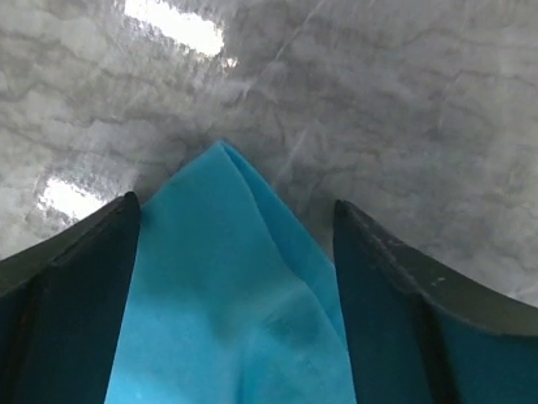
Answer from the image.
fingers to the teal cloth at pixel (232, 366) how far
Around 54 millimetres, I'd say.
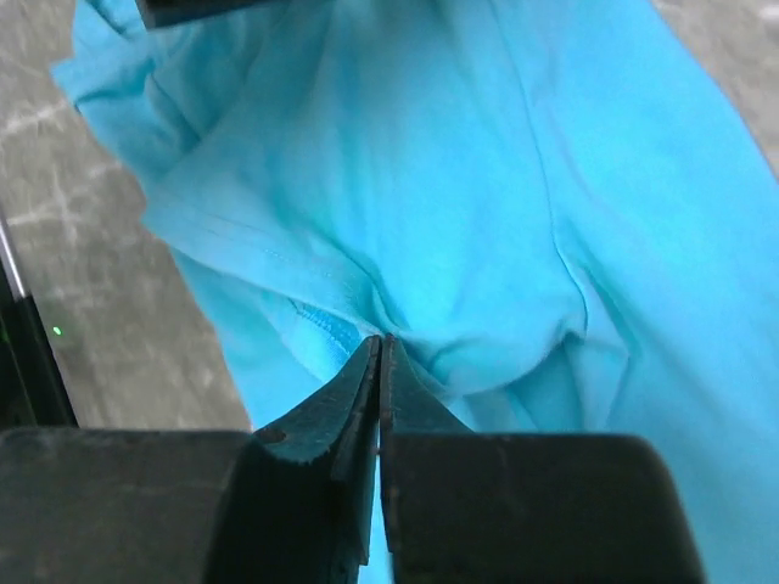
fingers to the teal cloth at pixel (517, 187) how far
Around 77 millimetres, I'd say.
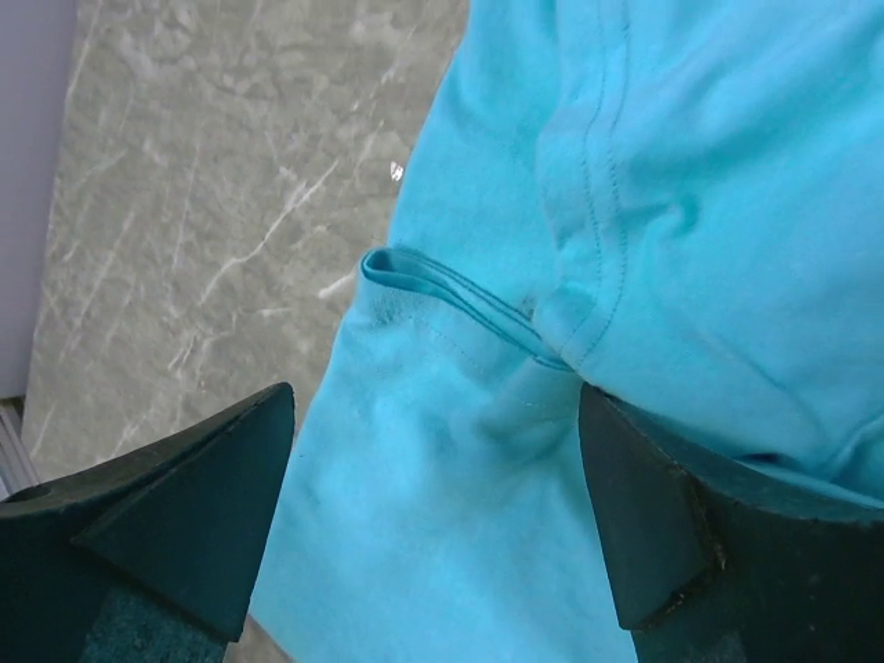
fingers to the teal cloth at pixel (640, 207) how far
Around 73 millimetres, I'd say.
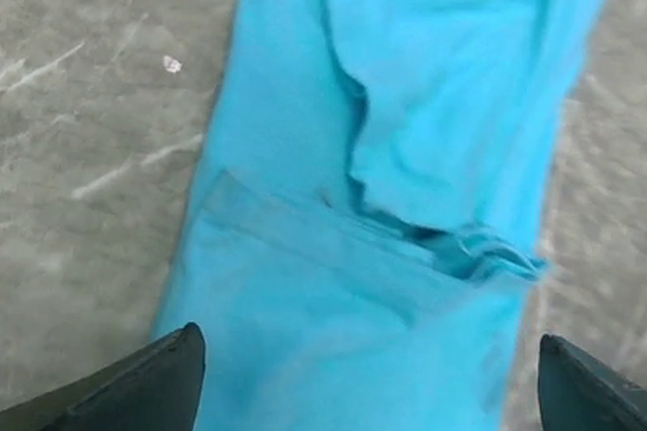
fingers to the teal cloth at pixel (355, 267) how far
Around 164 millimetres, I'd say.
